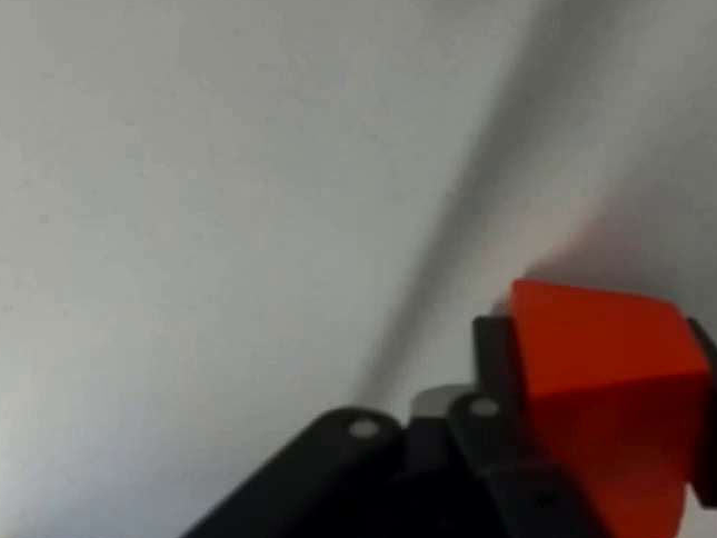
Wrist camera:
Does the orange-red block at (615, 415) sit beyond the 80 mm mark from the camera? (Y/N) Y
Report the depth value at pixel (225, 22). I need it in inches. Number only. 5.9
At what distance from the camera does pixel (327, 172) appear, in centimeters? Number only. 16.0
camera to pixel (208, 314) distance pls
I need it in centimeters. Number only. 17.7
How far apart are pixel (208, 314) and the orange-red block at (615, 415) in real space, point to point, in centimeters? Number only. 8.7
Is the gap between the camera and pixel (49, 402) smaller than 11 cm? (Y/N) N
